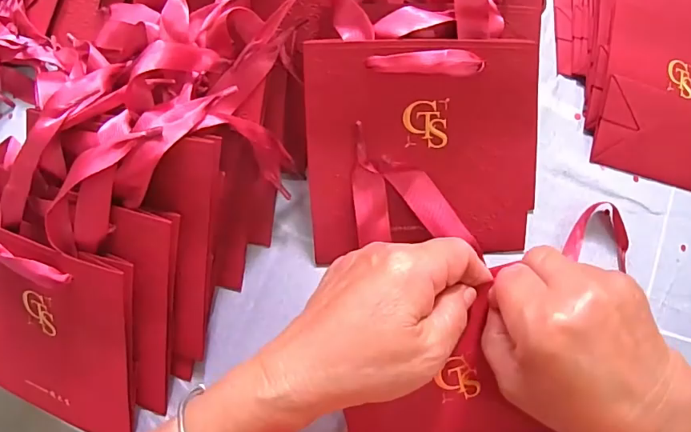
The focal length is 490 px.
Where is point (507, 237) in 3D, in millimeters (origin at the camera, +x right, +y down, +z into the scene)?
(101, 14, 298)

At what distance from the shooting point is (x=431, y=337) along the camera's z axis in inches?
8.28

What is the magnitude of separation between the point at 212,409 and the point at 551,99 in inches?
12.32

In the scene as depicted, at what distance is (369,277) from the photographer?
216 millimetres

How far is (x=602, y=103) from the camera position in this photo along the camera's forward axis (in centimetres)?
32.1

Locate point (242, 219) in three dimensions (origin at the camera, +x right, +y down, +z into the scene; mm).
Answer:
(-63, 2, 296)

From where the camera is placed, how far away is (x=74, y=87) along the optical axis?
24.2cm

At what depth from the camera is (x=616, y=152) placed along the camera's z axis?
326 millimetres

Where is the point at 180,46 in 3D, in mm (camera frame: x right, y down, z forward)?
(-92, -91, 248)

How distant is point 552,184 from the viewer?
328mm

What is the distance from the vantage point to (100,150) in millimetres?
229

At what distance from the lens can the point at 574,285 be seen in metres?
0.193

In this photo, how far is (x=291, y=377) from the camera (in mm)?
203
